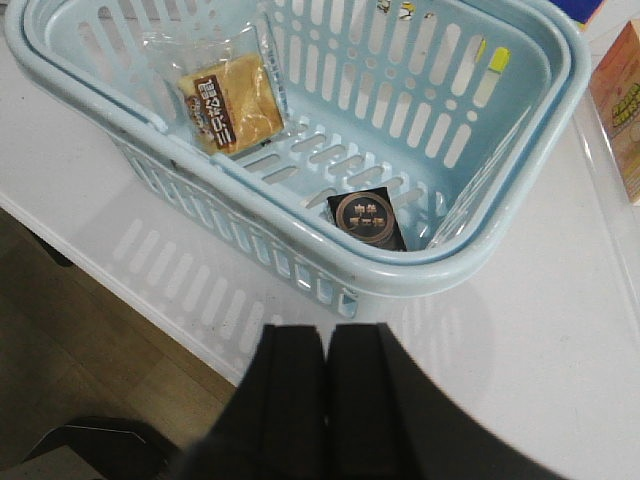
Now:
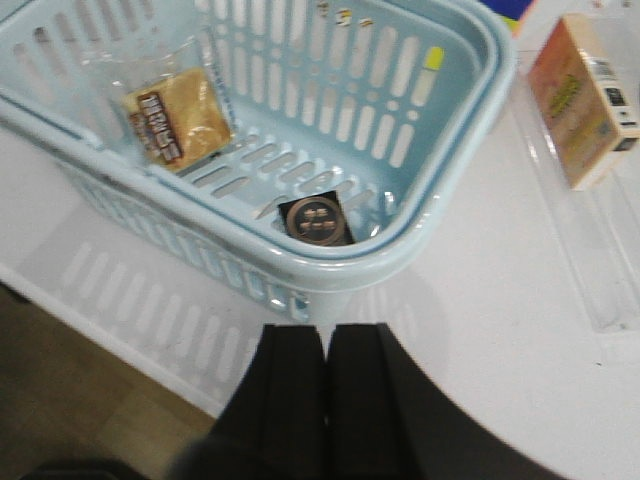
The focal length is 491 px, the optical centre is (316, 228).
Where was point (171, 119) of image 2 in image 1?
[226, 104]
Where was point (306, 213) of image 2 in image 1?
[356, 208]
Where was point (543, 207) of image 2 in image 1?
[597, 217]
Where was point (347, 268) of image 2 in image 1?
[404, 276]
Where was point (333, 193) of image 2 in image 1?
[383, 190]
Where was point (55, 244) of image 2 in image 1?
[108, 219]
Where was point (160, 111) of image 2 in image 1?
[216, 96]
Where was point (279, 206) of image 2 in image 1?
[328, 198]
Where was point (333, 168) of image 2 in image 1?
[383, 163]
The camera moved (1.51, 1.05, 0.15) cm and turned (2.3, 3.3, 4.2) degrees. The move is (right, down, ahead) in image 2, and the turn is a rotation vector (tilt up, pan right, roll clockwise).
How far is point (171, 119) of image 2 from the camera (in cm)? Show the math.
Same point in image 1: (226, 104)
Lens distortion: small
Without the rotation = (226, 104) rotated by (-2.3, -3.3, -4.2) degrees = (189, 131)
Disparity in x = 189 - 171 = 18 px
Pixels from centre = 189 - 316 = -127 px
Depth = (focal length * move right - pixels from centre * move ahead) / disparity = (491 * 1.51 - (-127) * 0.15) / 18 = (741.41 - (-19.05)) / 18 = 760.46 / 18 = 42.2 cm
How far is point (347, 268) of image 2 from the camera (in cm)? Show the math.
Same point in image 1: (404, 276)
Lens distortion: small
Without the rotation = (404, 276) rotated by (-2.3, -3.3, -4.2) degrees = (379, 290)
Disparity in x = 379 - 347 = 32 px
Pixels from centre = 379 - 316 = 63 px
Depth = (focal length * move right - pixels from centre * move ahead) / disparity = (491 * 1.51 - 63 * 0.15) / 32 = (741.41 - 9.45) / 32 = 731.96 / 32 = 22.9 cm
